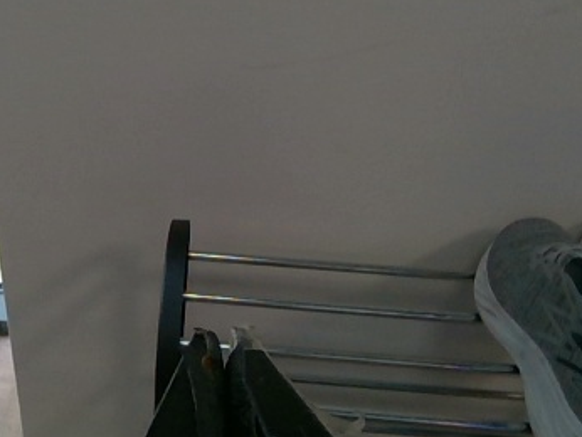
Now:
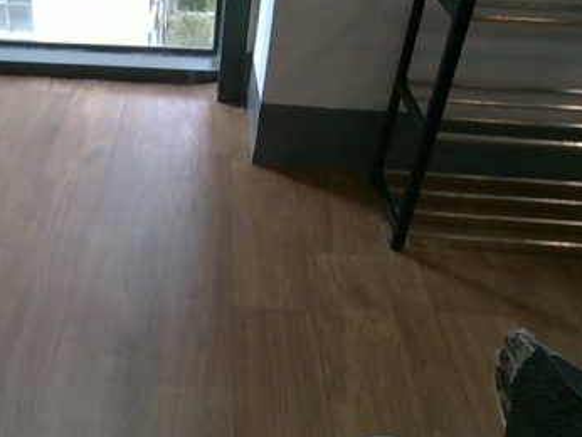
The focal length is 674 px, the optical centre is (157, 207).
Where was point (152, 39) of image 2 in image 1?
hidden
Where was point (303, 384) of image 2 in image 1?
hidden
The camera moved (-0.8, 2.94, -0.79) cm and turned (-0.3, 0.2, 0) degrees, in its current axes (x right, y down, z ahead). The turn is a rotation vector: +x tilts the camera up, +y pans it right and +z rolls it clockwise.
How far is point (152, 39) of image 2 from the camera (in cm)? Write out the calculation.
Match in image 1: hidden, so can't triangulate
Estimated depth ≈ 161.2 cm
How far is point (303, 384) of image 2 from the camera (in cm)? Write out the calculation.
Match in image 1: hidden, so can't triangulate
Estimated depth ≈ 74.0 cm
